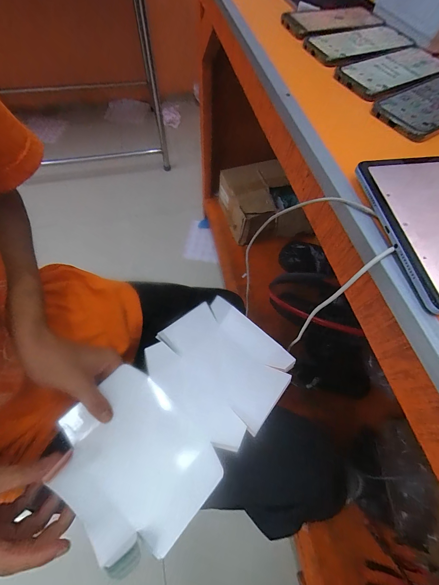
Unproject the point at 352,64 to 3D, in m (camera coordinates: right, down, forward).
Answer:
(0.186, -0.319, 0.354)

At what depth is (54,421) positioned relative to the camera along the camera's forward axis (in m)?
0.331

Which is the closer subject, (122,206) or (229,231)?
(229,231)

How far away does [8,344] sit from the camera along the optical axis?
305mm

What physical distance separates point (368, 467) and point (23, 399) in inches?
31.94

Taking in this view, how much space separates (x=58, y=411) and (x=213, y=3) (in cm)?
75.0

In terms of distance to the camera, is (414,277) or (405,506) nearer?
(414,277)

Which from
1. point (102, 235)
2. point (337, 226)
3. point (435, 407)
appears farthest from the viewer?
point (102, 235)

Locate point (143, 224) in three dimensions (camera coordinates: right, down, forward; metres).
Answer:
(-0.373, -0.333, 1.247)

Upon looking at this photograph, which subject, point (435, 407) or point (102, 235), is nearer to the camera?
point (435, 407)

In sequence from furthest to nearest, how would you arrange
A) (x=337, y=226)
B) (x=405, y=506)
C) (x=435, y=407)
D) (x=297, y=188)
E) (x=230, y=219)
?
(x=230, y=219) → (x=405, y=506) → (x=297, y=188) → (x=337, y=226) → (x=435, y=407)

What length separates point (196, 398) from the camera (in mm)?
333

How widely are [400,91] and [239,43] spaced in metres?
0.274

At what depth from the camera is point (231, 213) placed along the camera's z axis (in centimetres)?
102.3

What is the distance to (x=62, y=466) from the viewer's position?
260mm

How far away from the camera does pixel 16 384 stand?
30.2cm

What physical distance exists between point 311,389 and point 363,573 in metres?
0.432

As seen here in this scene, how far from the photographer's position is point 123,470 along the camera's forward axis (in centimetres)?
28.4

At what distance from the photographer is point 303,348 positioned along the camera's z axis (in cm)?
80.8

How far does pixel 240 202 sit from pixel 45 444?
0.858m

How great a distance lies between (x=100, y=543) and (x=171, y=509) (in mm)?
70

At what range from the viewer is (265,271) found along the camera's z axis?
0.978 meters

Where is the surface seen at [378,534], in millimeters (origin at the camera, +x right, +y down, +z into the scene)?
(412, 627, 656)
